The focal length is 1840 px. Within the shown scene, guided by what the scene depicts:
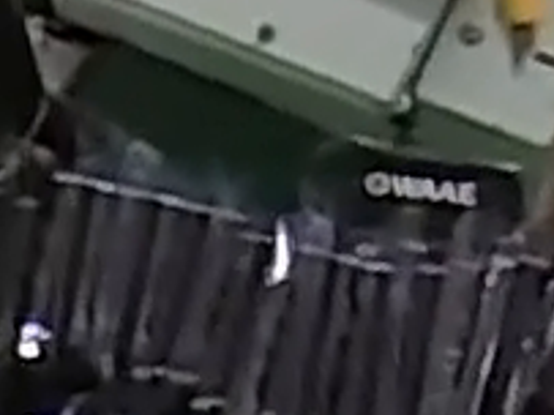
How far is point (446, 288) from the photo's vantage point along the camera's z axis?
25.76 inches

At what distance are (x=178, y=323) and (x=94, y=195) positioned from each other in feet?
0.21

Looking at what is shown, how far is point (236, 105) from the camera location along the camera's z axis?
77.1 centimetres

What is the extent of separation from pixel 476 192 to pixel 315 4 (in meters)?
0.10

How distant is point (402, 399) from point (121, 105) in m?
0.22

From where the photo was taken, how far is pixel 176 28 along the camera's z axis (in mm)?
773

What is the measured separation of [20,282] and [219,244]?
0.235ft

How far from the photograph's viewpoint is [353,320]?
65.1cm

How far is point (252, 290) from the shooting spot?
659mm

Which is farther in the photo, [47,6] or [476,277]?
[47,6]

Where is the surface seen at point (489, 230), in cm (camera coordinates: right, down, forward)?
(7.7, 0.8, 66.6)

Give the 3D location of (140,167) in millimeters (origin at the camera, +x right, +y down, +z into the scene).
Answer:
(-50, -15, 689)

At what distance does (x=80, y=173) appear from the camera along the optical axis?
0.69 meters

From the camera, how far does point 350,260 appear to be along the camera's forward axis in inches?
26.08

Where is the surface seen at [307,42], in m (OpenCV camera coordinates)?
(0.012, -0.068, 0.756)

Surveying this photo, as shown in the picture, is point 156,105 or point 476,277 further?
point 156,105

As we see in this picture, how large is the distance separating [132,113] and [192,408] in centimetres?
18.7

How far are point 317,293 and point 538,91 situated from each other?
16.9 centimetres

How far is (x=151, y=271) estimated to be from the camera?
0.66m

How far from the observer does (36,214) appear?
67.6 centimetres

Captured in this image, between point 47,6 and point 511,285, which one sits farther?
point 47,6
